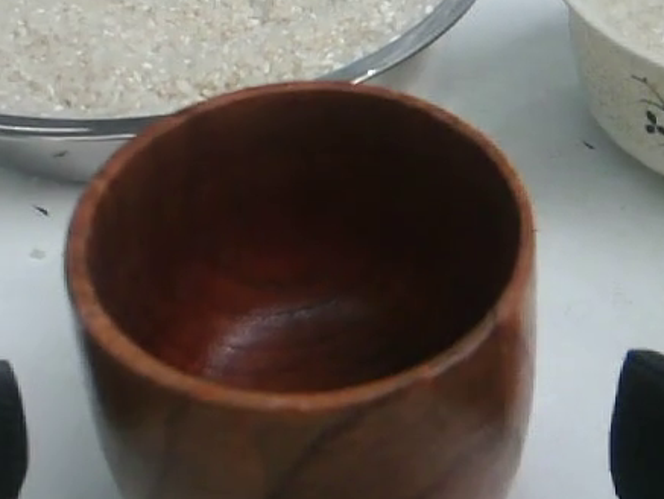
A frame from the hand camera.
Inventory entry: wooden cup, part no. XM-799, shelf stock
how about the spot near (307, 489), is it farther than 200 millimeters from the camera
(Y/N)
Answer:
N
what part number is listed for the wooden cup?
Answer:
The listed part number is XM-799.
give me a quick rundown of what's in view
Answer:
A round wooden vessel stands in front on a white surface, with a metal container of rice-like grains behind it. Part of a pale bowl with a dark printed design shows at the upper right, and the dark gripper tips are at the lower left and right edges.
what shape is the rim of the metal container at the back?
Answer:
The visible part of its rim is curved, like part of a circle.
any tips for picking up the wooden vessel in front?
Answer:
Keep it upright and grip it gently around the outside walls so the polished wood doesn't slip or get scratched.
